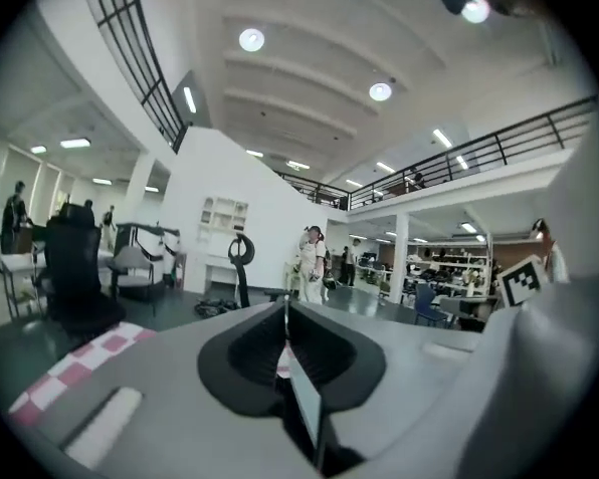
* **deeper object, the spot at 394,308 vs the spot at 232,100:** spot at 232,100
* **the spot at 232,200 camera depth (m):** 3.10
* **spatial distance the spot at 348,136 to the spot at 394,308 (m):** 6.92
